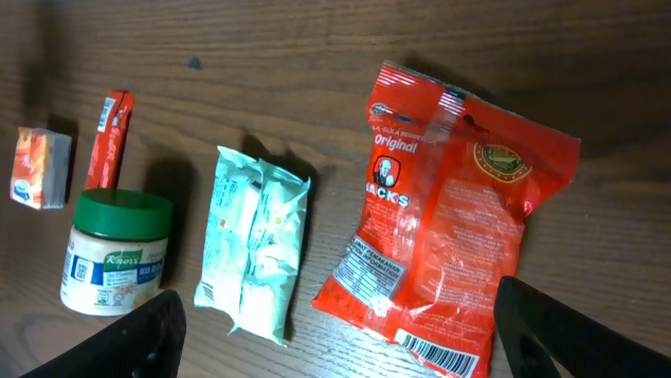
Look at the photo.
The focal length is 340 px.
- Depth of the stick pack at pixel (x=107, y=138) from the viewer in inches? A rough figure will do. Digits only.
= 13
- What depth does the camera see the jar at pixel (x=113, y=253) at in inches? A rough figure will do. Digits only.
= 9
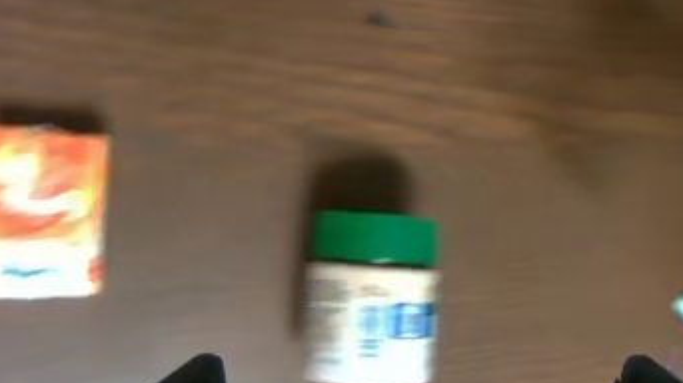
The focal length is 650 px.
- Depth of the orange box at pixel (x=36, y=210) from the viewer in inches? A rough figure will do. Digits only.
= 12
- What depth does the camera see the jar at pixel (x=370, y=304) at in inches? A rough figure will do. Digits only.
= 12
